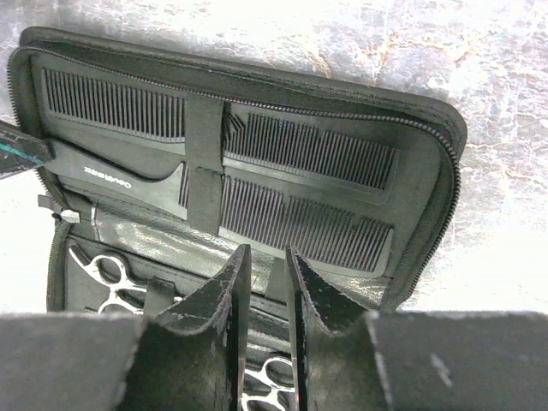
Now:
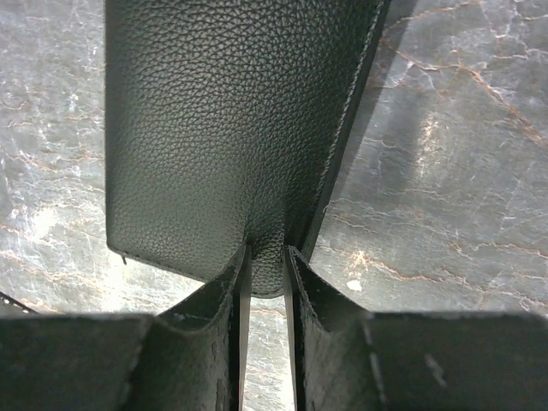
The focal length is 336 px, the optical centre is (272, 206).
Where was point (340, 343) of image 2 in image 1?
on the gripper
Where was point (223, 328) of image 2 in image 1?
on the gripper
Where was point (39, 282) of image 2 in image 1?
out of view
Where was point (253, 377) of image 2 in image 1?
out of view
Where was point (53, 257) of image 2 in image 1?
out of view
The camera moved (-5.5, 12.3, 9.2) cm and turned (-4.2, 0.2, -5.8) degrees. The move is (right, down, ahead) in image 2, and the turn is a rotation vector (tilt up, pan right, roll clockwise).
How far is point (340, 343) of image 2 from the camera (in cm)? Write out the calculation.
Match in image 1: it moves with the camera, so can't triangulate
Estimated depth ≈ 4.8 cm
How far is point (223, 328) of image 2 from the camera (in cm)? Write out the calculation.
Match in image 1: it moves with the camera, so can't triangulate
Estimated depth ≈ 8.3 cm
